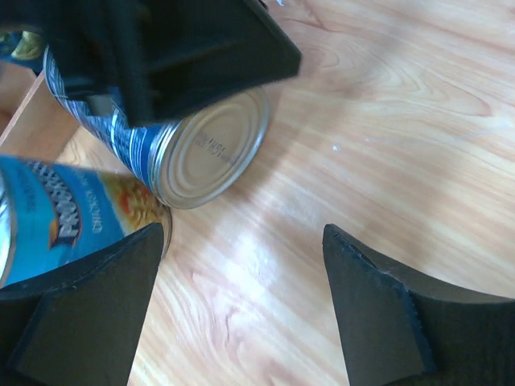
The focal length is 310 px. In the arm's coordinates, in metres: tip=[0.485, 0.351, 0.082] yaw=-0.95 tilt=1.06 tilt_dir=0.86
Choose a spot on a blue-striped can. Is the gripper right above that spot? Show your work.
Blue-striped can: at (205, 153)
Spot straight below the gripper: (279, 232)
Error right in the picture ≈ -0.025 m
Error up in the picture ≈ 0.042 m
Picture right, in the arm's axes = (cos(yaw), sin(yaw)) = (cos(-0.95), sin(-0.95)) = (0.582, -0.813)
Picture up, in the arm's axes = (-sin(yaw), cos(yaw)) = (0.813, 0.582)
Move = error right × picture right + error up × picture up = -0.025 × (0.582, -0.813) + 0.042 × (0.813, 0.582) = (0.020, 0.045) m
Goal = tip + move = (0.485, 0.351) + (0.020, 0.045) = (0.505, 0.396) m
Length of the move = √(0.020² + 0.045²) = 0.049 m
Lined up (within 0.02 m)? 0.049 ≥ 0.02, so no
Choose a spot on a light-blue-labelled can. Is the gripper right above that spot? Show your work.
Light-blue-labelled can: at (64, 217)
Spot straight below the gripper: (279, 232)
Error right in the picture ≈ -0.094 m
Error up in the picture ≈ 0.007 m
Picture right, in the arm's axes = (cos(yaw), sin(yaw)) = (cos(-0.95), sin(-0.95)) = (0.582, -0.813)
Picture up, in the arm's axes = (-sin(yaw), cos(yaw)) = (0.813, 0.582)
Move = error right × picture right + error up × picture up = -0.094 × (0.582, -0.813) + 0.007 × (0.813, 0.582) = (-0.049, 0.080) m
Goal = tip + move = (0.485, 0.351) + (-0.049, 0.080) = (0.436, 0.431) m
Length of the move = √((-0.049)² + 0.080²) = 0.094 m
Lined up (within 0.02 m)? 0.094 ≥ 0.02, so no
